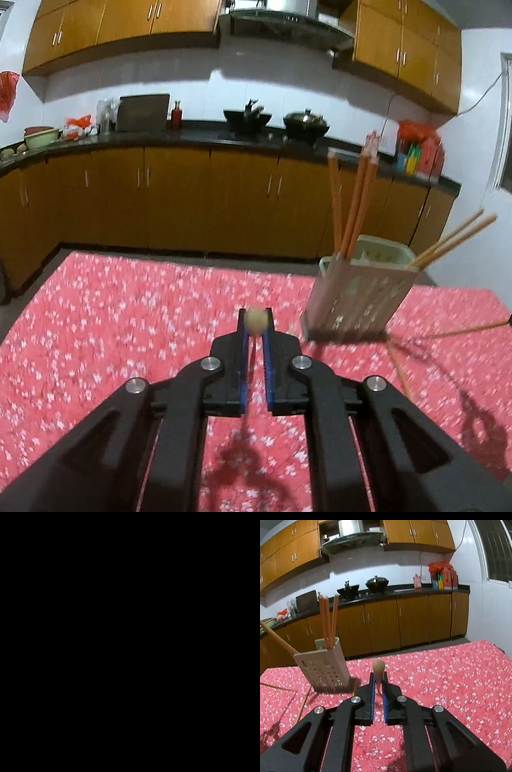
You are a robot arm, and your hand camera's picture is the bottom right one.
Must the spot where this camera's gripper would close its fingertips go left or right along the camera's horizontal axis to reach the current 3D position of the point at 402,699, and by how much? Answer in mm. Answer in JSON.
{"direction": "right", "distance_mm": 19}

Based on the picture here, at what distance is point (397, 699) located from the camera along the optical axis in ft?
0.259

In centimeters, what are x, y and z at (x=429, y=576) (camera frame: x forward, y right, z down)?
(171.5, 76.2, -118.3)

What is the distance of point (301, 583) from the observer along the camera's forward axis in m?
1.451

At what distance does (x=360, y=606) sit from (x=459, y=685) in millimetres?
1253

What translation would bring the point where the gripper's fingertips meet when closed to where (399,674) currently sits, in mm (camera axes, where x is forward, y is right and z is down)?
(224, 48, 50)

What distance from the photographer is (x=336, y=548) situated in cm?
113.1

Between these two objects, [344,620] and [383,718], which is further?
[344,620]

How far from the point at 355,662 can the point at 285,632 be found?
5.076ft

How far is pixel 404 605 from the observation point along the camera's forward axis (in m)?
1.354

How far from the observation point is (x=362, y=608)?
1.300 metres

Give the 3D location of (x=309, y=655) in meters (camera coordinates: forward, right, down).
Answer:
(0.238, -0.176, 0.022)

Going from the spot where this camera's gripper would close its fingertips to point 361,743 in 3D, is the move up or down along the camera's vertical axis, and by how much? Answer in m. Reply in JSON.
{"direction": "down", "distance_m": 0.157}

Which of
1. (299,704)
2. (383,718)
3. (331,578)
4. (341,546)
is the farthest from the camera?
(331,578)

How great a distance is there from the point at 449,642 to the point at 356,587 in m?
1.557

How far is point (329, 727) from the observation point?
6.1 centimetres

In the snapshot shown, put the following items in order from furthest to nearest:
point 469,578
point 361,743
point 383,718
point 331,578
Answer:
point 331,578, point 469,578, point 383,718, point 361,743

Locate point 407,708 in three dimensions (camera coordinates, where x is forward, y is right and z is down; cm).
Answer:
(7.0, 1.5, 4.1)

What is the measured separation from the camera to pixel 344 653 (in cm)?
153.5

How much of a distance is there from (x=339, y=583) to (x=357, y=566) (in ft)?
1.306

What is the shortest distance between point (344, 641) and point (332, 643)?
1.291 m

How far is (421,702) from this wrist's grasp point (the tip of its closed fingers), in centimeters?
18.5

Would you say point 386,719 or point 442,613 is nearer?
point 386,719

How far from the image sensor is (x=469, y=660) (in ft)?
1.164

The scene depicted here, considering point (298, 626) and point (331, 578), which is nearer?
point (298, 626)

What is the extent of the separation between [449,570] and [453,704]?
1939mm

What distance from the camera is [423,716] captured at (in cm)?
6.7
